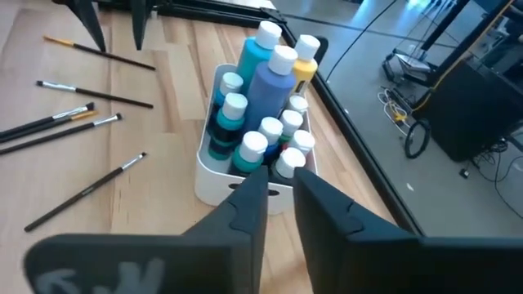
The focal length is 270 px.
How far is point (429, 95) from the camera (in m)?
2.178
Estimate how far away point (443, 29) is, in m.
2.776
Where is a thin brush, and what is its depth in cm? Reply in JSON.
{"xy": [120, 170], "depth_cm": 32.0}
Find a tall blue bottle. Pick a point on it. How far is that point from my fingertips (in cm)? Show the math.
Where the fingertips would meet: at (284, 193), depth ≈ 10.9 cm
Tall blue bottle: at (258, 45), depth ≈ 32.4 cm
Ahead = object depth − fingertip depth = 32.4 − 10.9 = 21.5 cm
Right of the fingertips ≈ -1.1 cm
Down from the fingertips ≈ -14.5 cm
Straight-line distance = √(ahead² + right² + down²) = √(21.5² + (-1.1)² + (-14.5)²) = 26.0 cm
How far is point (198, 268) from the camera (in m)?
0.036
